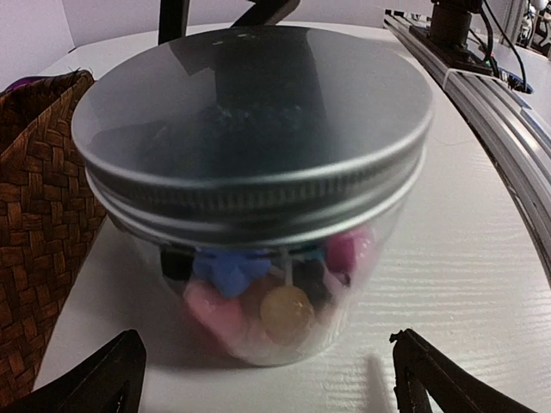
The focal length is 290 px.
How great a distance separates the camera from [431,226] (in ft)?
0.482

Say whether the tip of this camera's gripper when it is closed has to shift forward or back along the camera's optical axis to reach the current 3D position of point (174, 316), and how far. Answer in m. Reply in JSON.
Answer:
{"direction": "forward", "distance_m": 0.026}

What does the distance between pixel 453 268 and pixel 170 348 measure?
0.464ft

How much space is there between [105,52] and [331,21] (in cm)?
45.1

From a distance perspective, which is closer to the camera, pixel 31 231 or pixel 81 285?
pixel 31 231

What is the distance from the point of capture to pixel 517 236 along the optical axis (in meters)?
0.136

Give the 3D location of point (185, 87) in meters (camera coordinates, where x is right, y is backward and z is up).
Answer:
(-0.017, -0.056, 0.024)

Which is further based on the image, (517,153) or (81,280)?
(517,153)

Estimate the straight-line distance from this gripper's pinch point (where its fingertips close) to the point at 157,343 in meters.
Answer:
0.051

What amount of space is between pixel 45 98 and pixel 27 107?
27 mm

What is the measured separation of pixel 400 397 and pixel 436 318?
44mm

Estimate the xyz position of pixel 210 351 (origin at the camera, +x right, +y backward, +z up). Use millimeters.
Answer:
(-23, -108, -62)

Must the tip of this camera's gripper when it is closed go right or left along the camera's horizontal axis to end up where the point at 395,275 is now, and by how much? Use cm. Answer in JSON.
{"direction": "right", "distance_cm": 6.2}

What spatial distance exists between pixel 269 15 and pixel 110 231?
0.464 ft

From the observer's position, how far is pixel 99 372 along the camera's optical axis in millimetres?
65

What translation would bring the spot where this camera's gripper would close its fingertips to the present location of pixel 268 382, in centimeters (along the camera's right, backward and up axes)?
(0.1, -0.6, -1.8)

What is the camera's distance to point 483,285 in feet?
0.388

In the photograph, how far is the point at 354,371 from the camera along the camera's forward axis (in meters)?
0.100

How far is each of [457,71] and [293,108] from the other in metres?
0.364

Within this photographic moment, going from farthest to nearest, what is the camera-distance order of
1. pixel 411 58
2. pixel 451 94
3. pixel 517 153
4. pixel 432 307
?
pixel 411 58 → pixel 451 94 → pixel 517 153 → pixel 432 307

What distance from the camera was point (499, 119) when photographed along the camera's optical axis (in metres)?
0.211

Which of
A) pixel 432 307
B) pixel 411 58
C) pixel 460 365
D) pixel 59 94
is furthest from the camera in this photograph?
pixel 411 58

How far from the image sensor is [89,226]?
0.145m

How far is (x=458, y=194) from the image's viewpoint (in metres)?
0.163

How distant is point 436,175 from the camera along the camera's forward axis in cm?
17.5

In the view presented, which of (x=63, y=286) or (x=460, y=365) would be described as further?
(x=63, y=286)

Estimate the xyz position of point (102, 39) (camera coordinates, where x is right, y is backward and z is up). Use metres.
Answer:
(-0.404, -0.562, 0.398)
